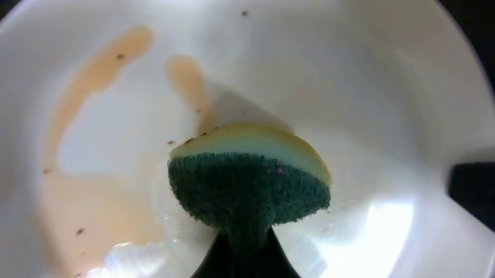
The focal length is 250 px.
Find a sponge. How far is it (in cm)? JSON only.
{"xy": [250, 174], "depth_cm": 8.2}
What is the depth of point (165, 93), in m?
0.088
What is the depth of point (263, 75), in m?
0.095
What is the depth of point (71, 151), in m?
0.084
